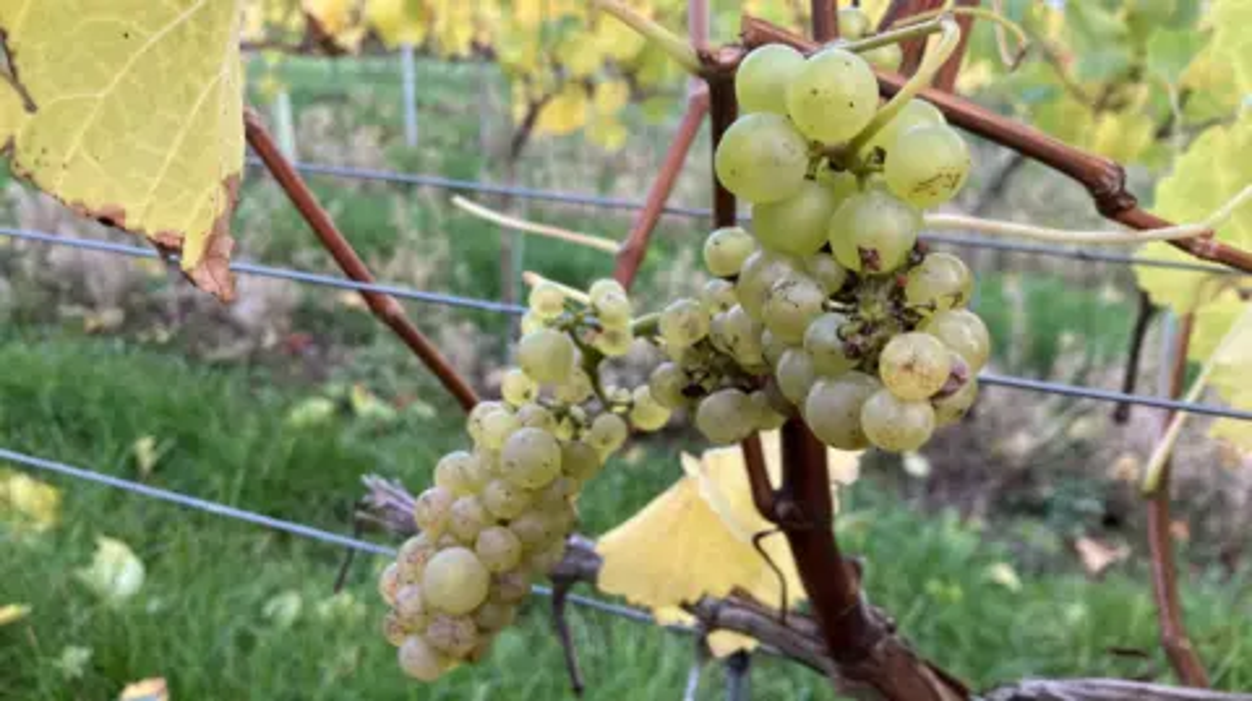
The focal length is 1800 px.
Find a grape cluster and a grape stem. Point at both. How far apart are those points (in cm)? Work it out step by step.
Grape cluster: at (828, 269), depth ≈ 28.5 cm
Grape stem: at (536, 228), depth ≈ 41.0 cm
Offset in the image plane ≈ 5.5 cm
Depth offset = 41.0 - 28.5 = 12.5 cm
Distance = √(offset in the image plane² + depth offset²) = √(5.5² + 12.5²) = 13.7 cm
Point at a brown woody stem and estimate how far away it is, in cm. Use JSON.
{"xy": [350, 259], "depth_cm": 40.4}
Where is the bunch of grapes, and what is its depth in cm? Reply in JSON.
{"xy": [515, 480], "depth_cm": 34.7}
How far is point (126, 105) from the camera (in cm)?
28.1
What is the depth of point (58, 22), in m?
0.279
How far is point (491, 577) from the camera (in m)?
0.361
